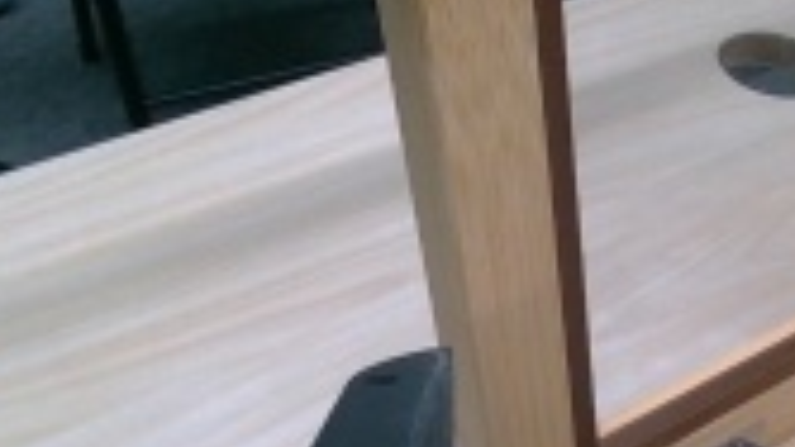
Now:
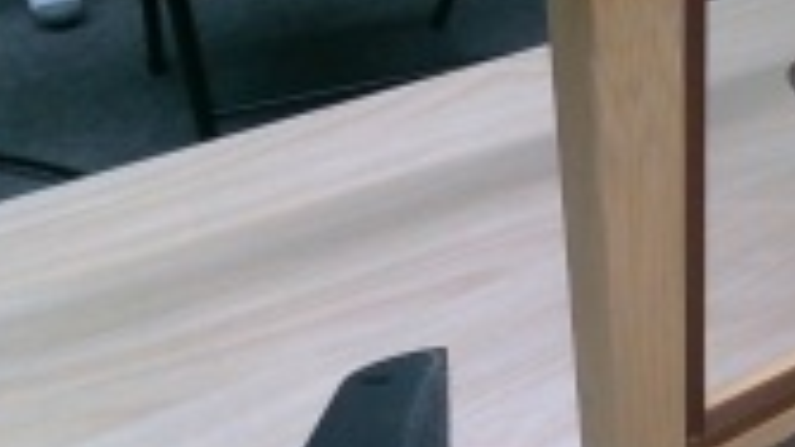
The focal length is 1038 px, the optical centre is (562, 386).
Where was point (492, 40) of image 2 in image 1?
hidden
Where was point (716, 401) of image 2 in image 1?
[617, 424]
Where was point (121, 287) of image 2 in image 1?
[2, 305]
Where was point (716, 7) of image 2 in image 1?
[578, 0]
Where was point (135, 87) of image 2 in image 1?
[67, 77]
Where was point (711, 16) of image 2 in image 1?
[573, 11]
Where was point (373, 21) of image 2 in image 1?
[313, 2]
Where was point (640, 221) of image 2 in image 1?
[502, 242]
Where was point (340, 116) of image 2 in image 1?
[243, 112]
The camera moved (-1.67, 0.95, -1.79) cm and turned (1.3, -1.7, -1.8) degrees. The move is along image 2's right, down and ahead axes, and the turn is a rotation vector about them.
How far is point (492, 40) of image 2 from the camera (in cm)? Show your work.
In image 1: hidden, so can't triangulate
Estimated depth ≈ 154.5 cm
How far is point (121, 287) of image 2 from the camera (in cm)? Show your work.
In image 1: (2, 305)
Lens distortion: small
Without the rotation = (2, 305) rotated by (-1.3, 1.7, 1.8) degrees = (44, 313)
Shift in x = 44 − 121 = -77 px
Pixels from centre = 44 − 562 = -518 px
Depth = (focal length × move right − pixels from centre × move ahead) ÷ shift = (1038 × (-1.67) − (-518) × (-1.79)) ÷ (-77) = (-1733.46 − 927.22) ÷ (-77) = -2660.68 ÷ (-77) = 34.6 cm
